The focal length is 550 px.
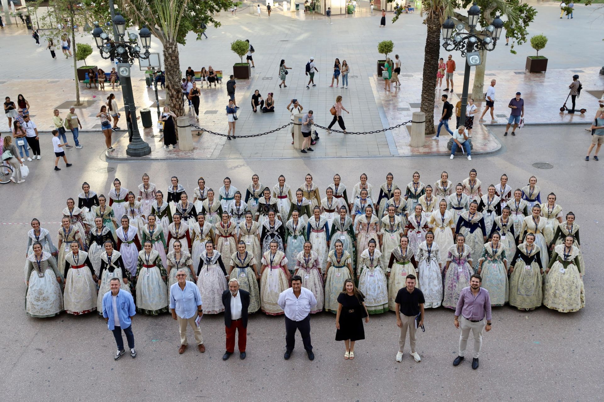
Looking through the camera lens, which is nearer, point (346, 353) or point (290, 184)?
point (346, 353)

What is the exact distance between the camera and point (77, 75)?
78.7 feet

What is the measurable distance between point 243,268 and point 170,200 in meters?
3.67

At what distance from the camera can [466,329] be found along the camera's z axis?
26.5ft

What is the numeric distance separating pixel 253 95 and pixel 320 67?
31.0ft

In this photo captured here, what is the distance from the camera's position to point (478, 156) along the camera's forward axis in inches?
685

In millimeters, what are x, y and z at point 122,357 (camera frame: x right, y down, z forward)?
(-2825, 2474, 8672)

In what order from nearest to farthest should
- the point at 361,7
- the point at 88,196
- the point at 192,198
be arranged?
the point at 88,196 → the point at 192,198 → the point at 361,7

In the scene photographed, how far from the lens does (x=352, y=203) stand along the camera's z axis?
12.2m

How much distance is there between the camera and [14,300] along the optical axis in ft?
33.8

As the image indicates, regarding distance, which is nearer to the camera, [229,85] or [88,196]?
[88,196]

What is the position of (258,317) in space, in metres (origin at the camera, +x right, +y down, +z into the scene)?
(-0.77, 2.04, 9.69)

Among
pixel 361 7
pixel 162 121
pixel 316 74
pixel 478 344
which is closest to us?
pixel 478 344

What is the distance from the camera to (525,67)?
96.1 feet

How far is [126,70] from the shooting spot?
17844 millimetres

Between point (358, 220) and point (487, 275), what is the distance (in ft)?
8.50

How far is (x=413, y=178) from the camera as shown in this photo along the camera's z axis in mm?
11547

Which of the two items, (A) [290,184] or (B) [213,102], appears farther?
(B) [213,102]

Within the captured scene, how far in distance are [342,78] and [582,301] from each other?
19.9 meters

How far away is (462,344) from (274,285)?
10.4ft

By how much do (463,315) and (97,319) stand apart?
6.16 meters

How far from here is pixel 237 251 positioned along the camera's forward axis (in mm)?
9305

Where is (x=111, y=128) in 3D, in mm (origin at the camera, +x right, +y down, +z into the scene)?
(-6856, -2614, 19859)
